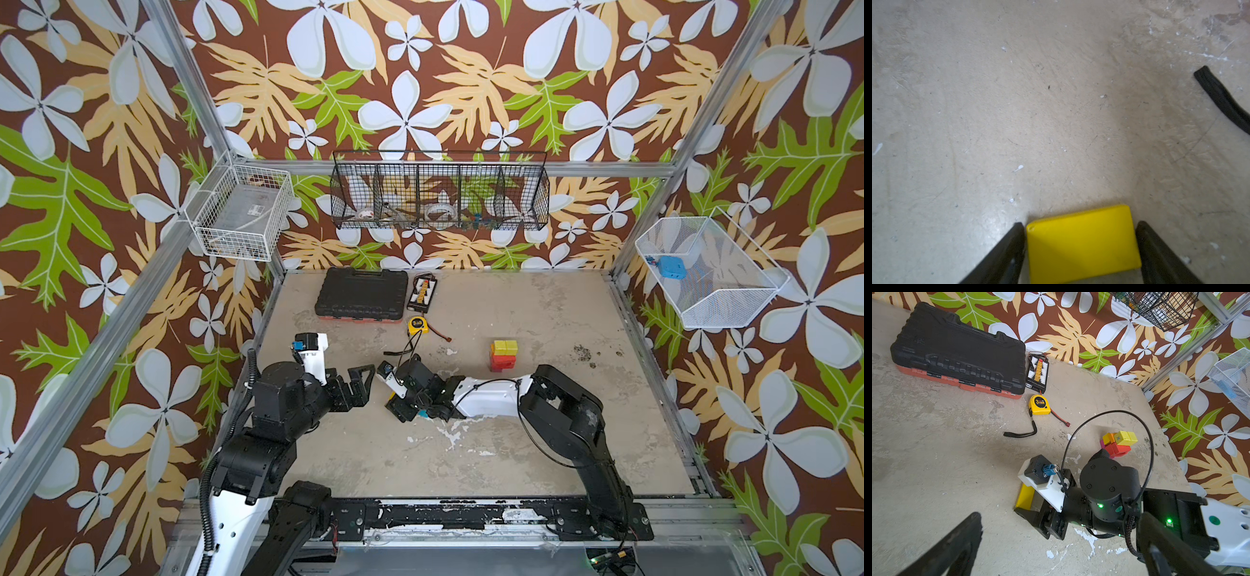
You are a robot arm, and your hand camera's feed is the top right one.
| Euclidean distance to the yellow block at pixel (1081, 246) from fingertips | 0.010 m |
